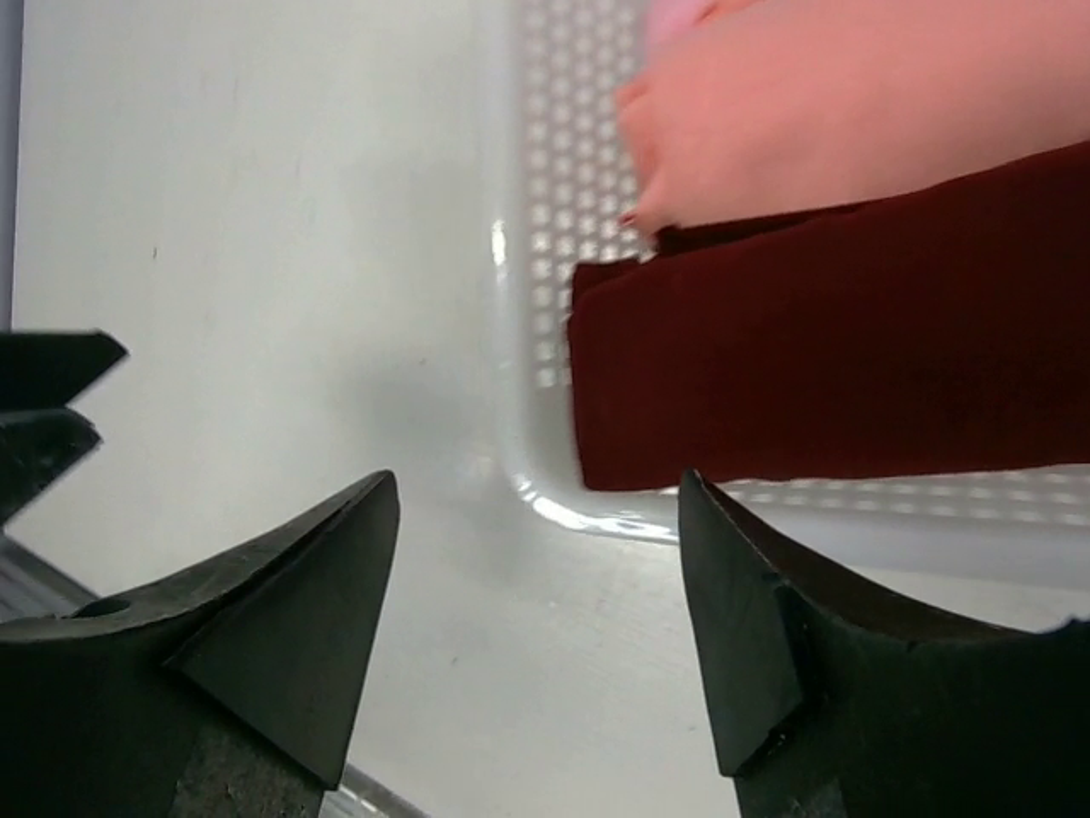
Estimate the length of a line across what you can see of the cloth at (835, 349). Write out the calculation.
Actual size: about 8.0 cm
Opposite edges: (826, 210), (845, 478)
Size in pixels = sqrt((845 - 826)^2 + (478 - 210)^2) = 269 px
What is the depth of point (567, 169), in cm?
33.9
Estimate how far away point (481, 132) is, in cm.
36.2
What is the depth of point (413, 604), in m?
0.415
